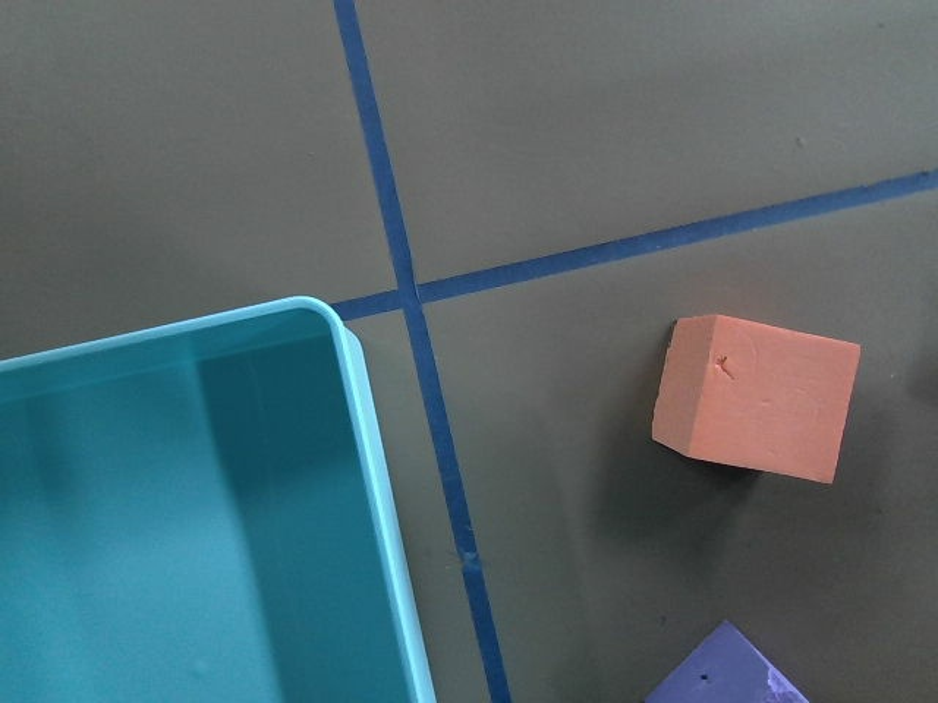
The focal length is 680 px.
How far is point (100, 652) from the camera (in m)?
0.34
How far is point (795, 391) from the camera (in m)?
0.29
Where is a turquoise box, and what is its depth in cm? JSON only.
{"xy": [189, 513], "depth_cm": 33.7}
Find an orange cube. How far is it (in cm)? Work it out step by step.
Location: (756, 396)
Opposite edges: (662, 376), (847, 416)
Apparent size = sqrt((847 - 662)^2 + (416 - 376)^2) = 189 px
Actual size: about 8.2 cm
Depth = focal length * actual size / apparent size = 680 * 8.2 / 189 = 29.5 cm
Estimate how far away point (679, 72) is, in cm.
34.2
